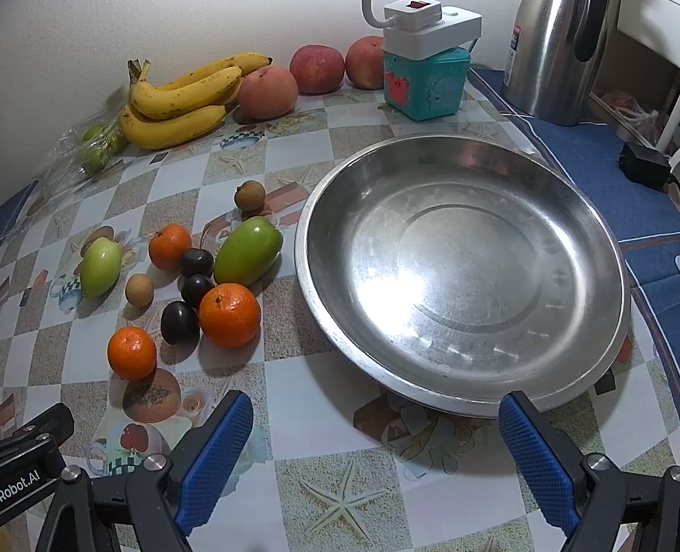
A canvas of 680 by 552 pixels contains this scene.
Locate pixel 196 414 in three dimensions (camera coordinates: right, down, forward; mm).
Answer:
(-93, 85, 181)

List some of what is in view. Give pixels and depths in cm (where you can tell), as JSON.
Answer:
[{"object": "large empty steel basin", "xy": [460, 279], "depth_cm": 21.9}, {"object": "power strip", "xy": [433, 34], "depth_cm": 24.3}, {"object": "steel kettle", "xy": [557, 31]}]

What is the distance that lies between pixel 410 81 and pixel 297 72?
16.1 centimetres

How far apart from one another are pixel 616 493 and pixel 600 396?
0.16 metres

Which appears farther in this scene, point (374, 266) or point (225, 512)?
point (374, 266)

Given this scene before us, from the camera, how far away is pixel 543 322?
19.2 cm

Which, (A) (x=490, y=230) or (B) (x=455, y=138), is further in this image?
(B) (x=455, y=138)

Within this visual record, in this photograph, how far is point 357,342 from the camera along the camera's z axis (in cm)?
17.1

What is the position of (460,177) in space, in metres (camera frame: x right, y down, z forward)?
(0.105, -0.090, 0.271)

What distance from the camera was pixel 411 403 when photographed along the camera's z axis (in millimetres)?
175

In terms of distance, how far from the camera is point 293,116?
0.37m

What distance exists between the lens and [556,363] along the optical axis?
16.8 centimetres

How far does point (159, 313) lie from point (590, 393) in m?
0.32

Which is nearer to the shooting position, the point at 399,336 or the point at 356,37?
the point at 399,336

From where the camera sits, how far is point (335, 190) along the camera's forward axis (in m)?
0.24

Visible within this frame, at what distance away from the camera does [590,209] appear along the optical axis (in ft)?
0.68

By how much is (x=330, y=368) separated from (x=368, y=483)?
7.2cm

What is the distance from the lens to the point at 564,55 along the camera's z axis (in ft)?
0.90
